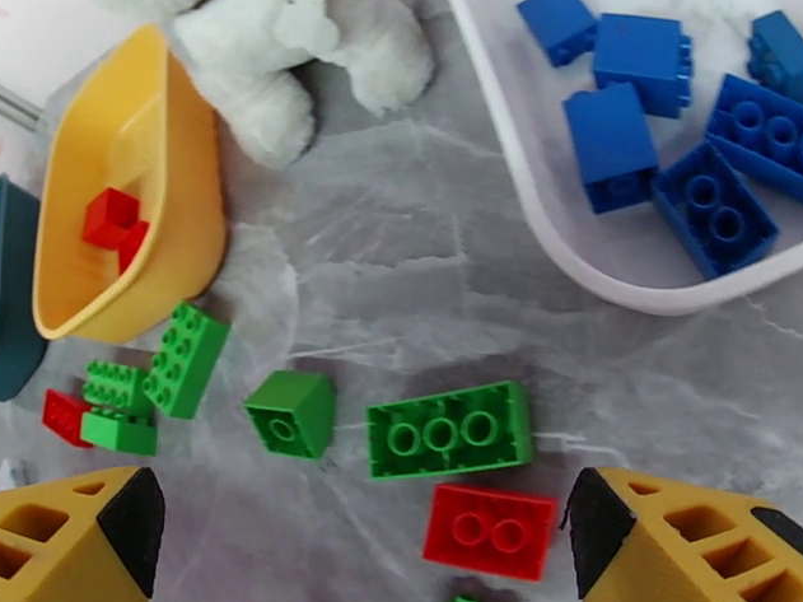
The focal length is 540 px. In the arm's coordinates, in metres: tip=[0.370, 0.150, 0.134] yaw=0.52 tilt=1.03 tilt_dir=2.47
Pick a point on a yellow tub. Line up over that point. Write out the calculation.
Yellow tub: pixel (136, 131)
Where the gripper would land: (536, 478)
Gap right in the picture ≈ -0.310 m
Gap up in the picture ≈ 0.284 m
Picture right, in the arm's axes = (cos(yaw), sin(yaw)) = (cos(0.52), sin(0.52)) = (0.868, 0.497)
Picture up, in the arm's axes = (-sin(yaw), cos(yaw)) = (-0.497, 0.868)
Move = gap right × picture right + gap up × picture up = -0.310 × (0.868, 0.497) + 0.284 × (-0.497, 0.868) = (-0.410, 0.092) m
Goal = tip + move = (0.370, 0.150) + (-0.410, 0.092) = (-0.040, 0.242) m
Length of the move = √((-0.410)² + 0.092²) = 0.420 m
Lined up already (within 0.02 m)? 0.420 ≥ 0.02, so no
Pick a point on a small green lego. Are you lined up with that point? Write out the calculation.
Small green lego: pixel (292, 411)
Where the gripper would land: (536, 478)
Gap right in the picture ≈ -0.096 m
Gap up in the picture ≈ 0.034 m
Picture right, in the arm's axes = (cos(yaw), sin(yaw)) = (cos(0.52), sin(0.52)) = (0.868, 0.497)
Picture up, in the arm's axes = (-sin(yaw), cos(yaw)) = (-0.497, 0.868)
Move = gap right × picture right + gap up × picture up = -0.096 × (0.868, 0.497) + 0.034 × (-0.497, 0.868) = (-0.100, -0.018) m
Goal = tip + move = (0.370, 0.150) + (-0.100, -0.018) = (0.270, 0.132) m
Length of the move = √((-0.100)² + (-0.018)²) = 0.102 m
Lined up (within 0.02 m)? 0.102 ≥ 0.02, so no
